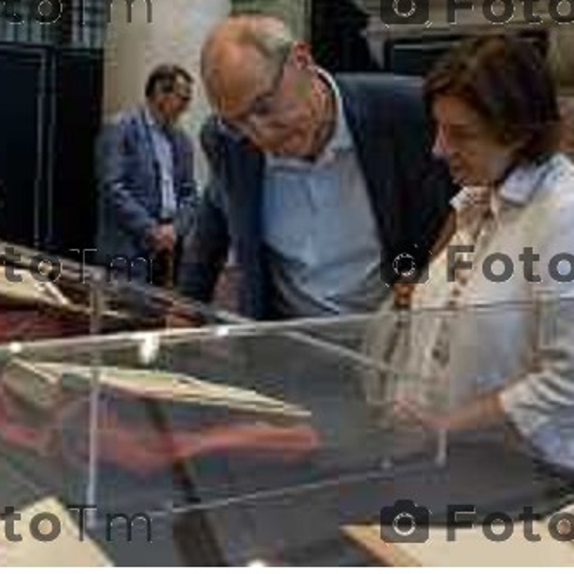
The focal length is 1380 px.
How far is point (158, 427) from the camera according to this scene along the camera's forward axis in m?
1.44

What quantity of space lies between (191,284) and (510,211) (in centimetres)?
76

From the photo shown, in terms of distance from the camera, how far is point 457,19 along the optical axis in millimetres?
6898

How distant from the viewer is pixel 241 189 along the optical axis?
2168 millimetres

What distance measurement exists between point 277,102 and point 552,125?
480mm

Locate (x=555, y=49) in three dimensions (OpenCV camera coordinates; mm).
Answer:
(1199, -1059, 6098)

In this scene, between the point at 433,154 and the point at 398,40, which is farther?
the point at 398,40

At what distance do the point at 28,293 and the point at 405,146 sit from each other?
632 mm

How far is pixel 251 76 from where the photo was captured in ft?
6.61

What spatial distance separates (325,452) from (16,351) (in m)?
0.35

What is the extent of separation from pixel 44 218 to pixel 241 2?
351cm

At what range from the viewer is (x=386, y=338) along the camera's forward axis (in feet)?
5.06

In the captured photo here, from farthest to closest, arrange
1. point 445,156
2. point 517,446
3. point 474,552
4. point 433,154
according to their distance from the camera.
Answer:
1. point 433,154
2. point 445,156
3. point 517,446
4. point 474,552

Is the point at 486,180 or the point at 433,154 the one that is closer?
the point at 486,180

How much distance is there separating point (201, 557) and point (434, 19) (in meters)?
6.05

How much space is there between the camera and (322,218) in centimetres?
216

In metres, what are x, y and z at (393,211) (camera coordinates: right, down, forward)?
(0.17, -0.12, 2.16)

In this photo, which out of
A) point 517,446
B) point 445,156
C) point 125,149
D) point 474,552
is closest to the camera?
point 474,552

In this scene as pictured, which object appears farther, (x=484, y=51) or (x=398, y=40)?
(x=398, y=40)

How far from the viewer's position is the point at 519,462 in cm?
151

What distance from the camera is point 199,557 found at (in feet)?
4.15

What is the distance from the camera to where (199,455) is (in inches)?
57.0

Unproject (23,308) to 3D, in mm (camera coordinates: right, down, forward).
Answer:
(-403, 33, 2119)
